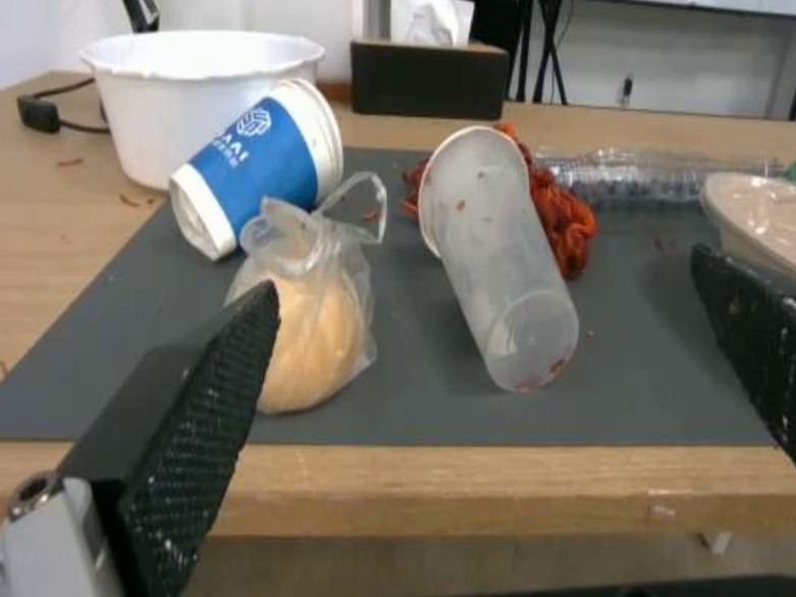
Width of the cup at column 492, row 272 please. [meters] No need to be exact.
Maybe 0.07 m.
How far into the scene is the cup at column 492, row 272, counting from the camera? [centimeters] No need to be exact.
Somewhere near 29 cm.
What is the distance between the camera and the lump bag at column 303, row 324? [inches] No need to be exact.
About 10 in.
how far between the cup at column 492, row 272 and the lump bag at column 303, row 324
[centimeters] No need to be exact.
~11 cm
